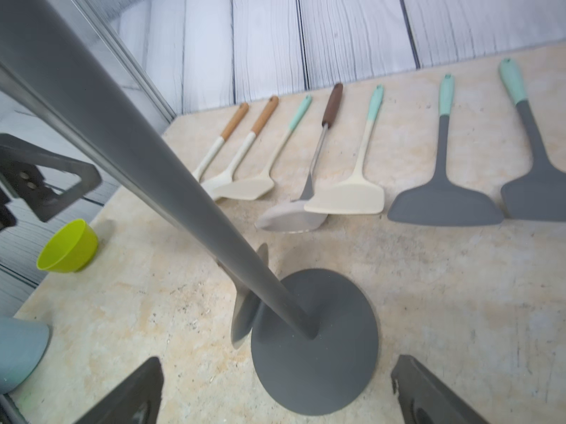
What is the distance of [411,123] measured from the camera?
0.367 m

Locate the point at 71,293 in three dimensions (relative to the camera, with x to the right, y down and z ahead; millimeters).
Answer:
(-404, 146, 443)

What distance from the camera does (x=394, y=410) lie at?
7.45 inches

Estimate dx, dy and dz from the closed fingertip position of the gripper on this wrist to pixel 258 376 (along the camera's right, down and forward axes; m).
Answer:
(-0.025, 0.105, 0.148)

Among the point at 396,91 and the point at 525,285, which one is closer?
the point at 525,285

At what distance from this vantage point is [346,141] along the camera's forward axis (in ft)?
1.305

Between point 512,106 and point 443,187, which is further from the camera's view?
point 512,106

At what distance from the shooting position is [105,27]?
645 mm

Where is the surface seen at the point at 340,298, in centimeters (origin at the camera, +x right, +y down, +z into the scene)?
(6.2, 8.9, 25.5)

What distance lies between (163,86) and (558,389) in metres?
0.922

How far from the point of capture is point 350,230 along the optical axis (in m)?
0.300

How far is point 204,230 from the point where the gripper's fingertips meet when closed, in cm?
6.4

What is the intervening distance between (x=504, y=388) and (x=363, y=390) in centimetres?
10.5

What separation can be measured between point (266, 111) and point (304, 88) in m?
0.117

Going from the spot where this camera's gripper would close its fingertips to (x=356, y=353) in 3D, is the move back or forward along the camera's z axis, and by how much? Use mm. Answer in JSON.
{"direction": "forward", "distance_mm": 128}

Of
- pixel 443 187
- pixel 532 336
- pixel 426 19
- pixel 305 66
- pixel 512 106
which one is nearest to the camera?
pixel 532 336

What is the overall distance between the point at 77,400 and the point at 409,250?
46.4 cm

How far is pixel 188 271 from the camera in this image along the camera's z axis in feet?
1.196

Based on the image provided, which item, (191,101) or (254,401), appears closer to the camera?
(254,401)

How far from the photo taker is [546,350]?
0.178 m

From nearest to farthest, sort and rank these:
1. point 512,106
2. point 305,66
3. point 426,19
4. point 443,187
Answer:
point 443,187, point 512,106, point 426,19, point 305,66

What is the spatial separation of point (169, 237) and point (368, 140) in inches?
14.70

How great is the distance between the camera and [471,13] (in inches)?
15.21

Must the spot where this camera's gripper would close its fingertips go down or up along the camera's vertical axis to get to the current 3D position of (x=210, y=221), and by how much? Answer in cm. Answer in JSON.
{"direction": "up", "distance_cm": 5.1}

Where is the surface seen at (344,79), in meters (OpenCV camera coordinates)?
(0.132, -0.264, 0.527)

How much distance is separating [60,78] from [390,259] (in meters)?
0.278

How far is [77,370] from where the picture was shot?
0.335 meters
